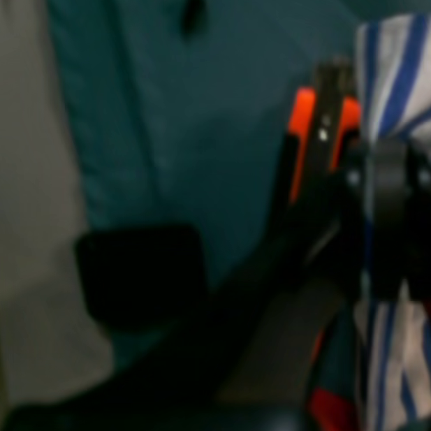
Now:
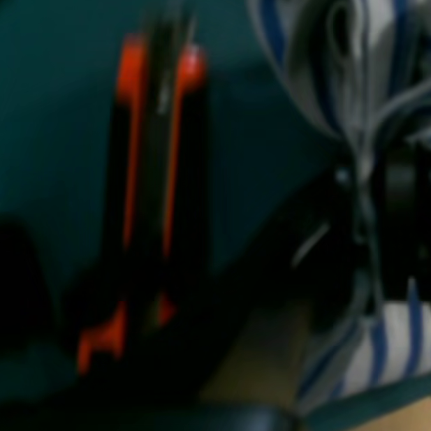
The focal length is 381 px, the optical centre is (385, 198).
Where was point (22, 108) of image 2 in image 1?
[204, 132]
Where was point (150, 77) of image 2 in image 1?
[316, 117]
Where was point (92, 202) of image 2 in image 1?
[250, 219]
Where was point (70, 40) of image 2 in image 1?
[251, 75]
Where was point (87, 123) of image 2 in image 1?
[255, 150]
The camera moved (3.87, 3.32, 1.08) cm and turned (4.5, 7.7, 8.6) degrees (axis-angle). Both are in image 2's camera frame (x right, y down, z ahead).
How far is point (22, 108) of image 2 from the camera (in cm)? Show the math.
Same point in image 1: (204, 132)
Lens distortion: too large to triangulate
Depth by eye ≈ 15.0 cm
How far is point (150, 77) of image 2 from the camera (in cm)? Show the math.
Same point in image 1: (316, 117)
Lens distortion: small
With the camera's turn undone = (316, 117) rotated by (-4.5, -7.7, -8.6) degrees = (253, 161)
Shift in x = 253 - 150 = 103 px
Pixels from centre = 253 - 385 = -132 px
Depth = (focal length * move right - pixels from centre * move ahead) / shift = (381 * 3.87 - (-132) * 1.08) / 103 = (1474.47 - (-142.56)) / 103 = 1617.03 / 103 = 15.7 cm
